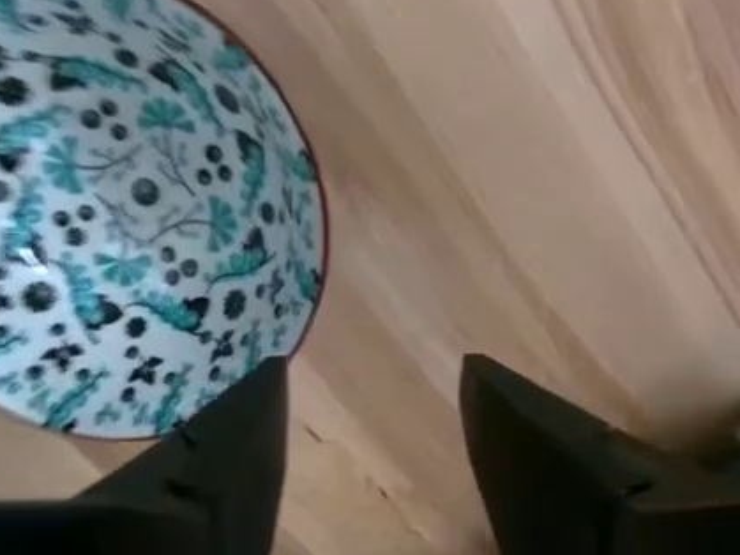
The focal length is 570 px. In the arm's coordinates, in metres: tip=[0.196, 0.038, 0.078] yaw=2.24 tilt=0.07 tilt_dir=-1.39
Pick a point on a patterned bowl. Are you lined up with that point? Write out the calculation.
Patterned bowl: at (78, 191)
Spot straight below the gripper: (373, 245)
Error right in the image ≈ -0.092 m
Error up in the image ≈ 0.023 m
Image right, in the arm's axes = (cos(yaw), sin(yaw)) = (cos(2.24), sin(2.24)) = (-0.620, 0.784)
Image up, in the arm's axes = (-sin(yaw), cos(yaw)) = (-0.784, -0.620)
Move = error right · image right + error up · image up = -0.092 · (-0.620, 0.784) + 0.023 · (-0.784, -0.620) = (0.039, -0.086) m
Goal = tip + move = (0.196, 0.038) + (0.039, -0.086) = (0.235, -0.048) m
Length of the move = √(0.039² + (-0.086)²) = 0.094 m
Lined up (within 0.02 m)? 0.094 ≥ 0.02, so no
